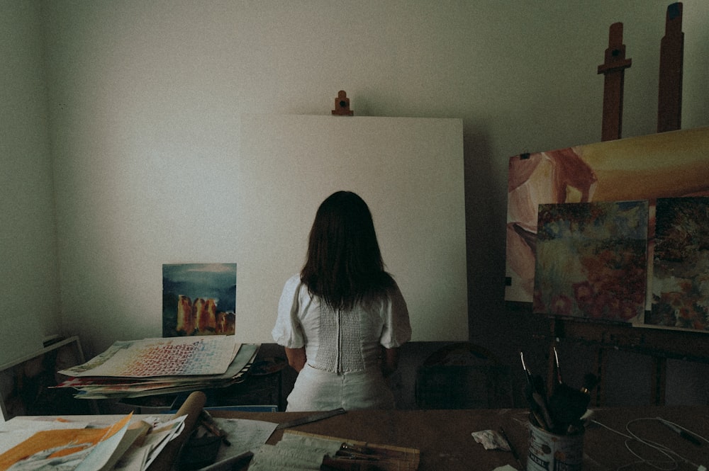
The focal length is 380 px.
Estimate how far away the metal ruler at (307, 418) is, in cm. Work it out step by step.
Edge pixels: (276, 427), (346, 410)
Physical size across the view ≈ 19.0 cm
Apparent size = √((346 − 276)² + (427 − 410)²) = 72 px
Depth = focal length × physical size / apparent size = 380 × 19.0 / 72 = 100.3 cm
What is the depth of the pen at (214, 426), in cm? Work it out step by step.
Edge pixels: (200, 412), (230, 445)
Physical size across the view ≈ 11.1 cm
Apparent size = √((230 − 200)² + (445 − 412)²) = 45 px
Depth = focal length × physical size / apparent size = 380 × 11.1 / 45 = 93.7 cm
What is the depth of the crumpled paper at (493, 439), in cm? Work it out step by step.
Edge pixels: (473, 439), (508, 441)
Physical size across the view ≈ 8.3 cm
Apparent size = √((508 − 473)² + (441 − 439)²) = 35 px
Depth = focal length × physical size / apparent size = 380 × 8.3 / 35 = 90.1 cm
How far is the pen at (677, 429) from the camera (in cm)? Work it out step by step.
Edge pixels: (655, 418), (703, 444)
Physical size across the view ≈ 13.4 cm
Apparent size = √((703 − 655)² + (444 − 418)²) = 55 px
Depth = focal length × physical size / apparent size = 380 × 13.4 / 55 = 92.6 cm
